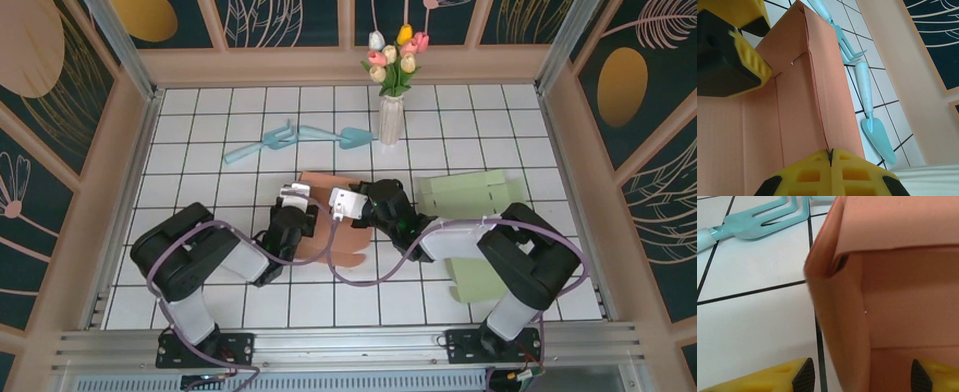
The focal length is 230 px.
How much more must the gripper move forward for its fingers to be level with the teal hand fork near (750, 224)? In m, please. roughly 0.178 m
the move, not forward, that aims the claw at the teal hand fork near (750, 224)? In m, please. left: 0.119 m, up: 0.023 m
